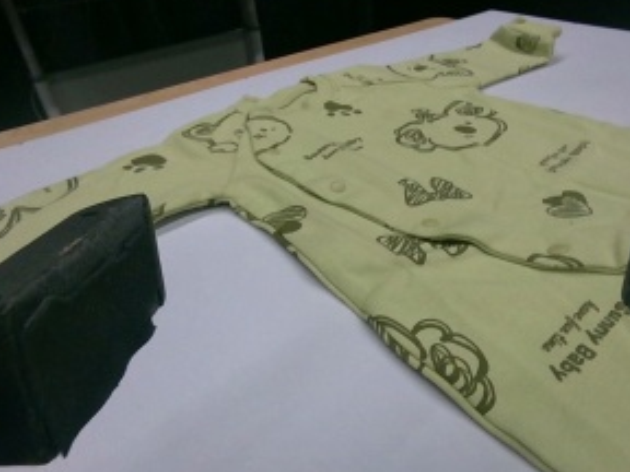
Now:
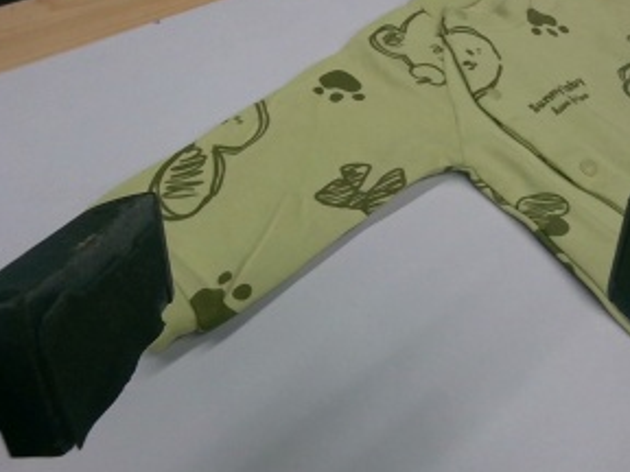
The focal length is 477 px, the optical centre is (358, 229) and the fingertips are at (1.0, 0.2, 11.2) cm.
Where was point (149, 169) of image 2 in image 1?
out of view
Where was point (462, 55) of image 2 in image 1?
[255, 132]
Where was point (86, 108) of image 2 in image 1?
out of view
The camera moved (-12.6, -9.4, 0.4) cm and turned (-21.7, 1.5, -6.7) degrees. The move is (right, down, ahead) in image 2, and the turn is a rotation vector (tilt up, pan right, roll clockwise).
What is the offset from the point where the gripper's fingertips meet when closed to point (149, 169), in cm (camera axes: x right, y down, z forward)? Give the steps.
Match in image 1: out of view, so can't triangulate
Depth by eye ≈ 22.5 cm
Right of the camera = (x - centre x) × depth / focal length = (149 - 358) × 22.5 / 477 = -9.9 cm
Down from the camera = (y - centre y) × depth / focal length = (169 - 229) × 22.5 / 477 = -2.8 cm
Offset = (right, down, depth) - fingertips = (-9.9, -2.8, 22.5) - (1.0, 0.2, 11.2) = (-10.9, -3.0, 11.3) cm
Would closing now pinch that exact spot? no
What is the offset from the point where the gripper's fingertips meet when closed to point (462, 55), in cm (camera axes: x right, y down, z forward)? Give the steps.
Match in image 1: (255, 132)
Lens distortion: small
With the camera's turn undone = (255, 132) rotated by (21.7, -1.5, 6.7) degrees = (248, -100)
Disparity in x = 248 - 462 = -214 px
Pixels from centre = 248 - 358 = -110 px
Depth = (focal length × move right - pixels from centre × move ahead) / disparity = (477 × (-12.6) - (-110) × 0.4) / (-214) = (-6010.2 - (-44)) / (-214) = -5966.2 / (-214) = 27.9 cm
Right of the camera = (x - centre x) × depth / focal length = (462 - 358) × 27.9 / 477 = 6.1 cm
Down from the camera = (y - centre y) × depth / focal length = (55 - 229) × 27.9 / 477 = -10.2 cm
Offset = (right, down, depth) - fingertips = (6.1, -10.2, 27.9) - (1.0, 0.2, 11.2) = (5.1, -10.4, 16.7) cm
Would closing now pinch that exact spot? no
